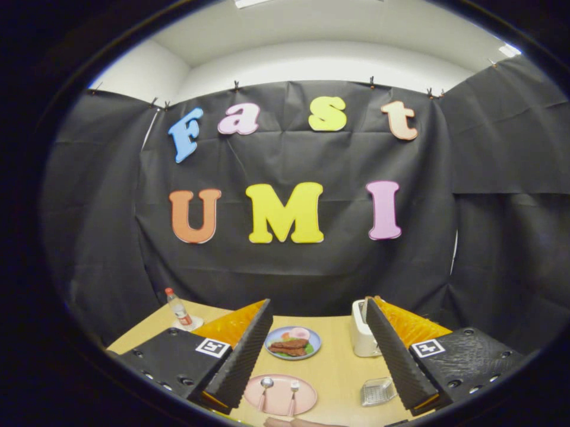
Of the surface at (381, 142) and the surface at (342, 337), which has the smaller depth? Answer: The surface at (342, 337)
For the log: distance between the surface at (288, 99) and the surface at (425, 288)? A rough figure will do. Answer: Roughly 133 centimetres
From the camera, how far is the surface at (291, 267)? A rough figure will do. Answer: Roughly 82 centimetres
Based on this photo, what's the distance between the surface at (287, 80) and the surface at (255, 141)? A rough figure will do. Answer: Roughly 48 centimetres
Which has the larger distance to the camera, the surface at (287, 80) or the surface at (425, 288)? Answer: The surface at (287, 80)
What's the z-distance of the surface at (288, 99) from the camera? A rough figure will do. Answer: Roughly 83 centimetres
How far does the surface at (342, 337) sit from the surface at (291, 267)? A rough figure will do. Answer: Roughly 41 centimetres
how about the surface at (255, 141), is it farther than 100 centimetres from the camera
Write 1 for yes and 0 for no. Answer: 0
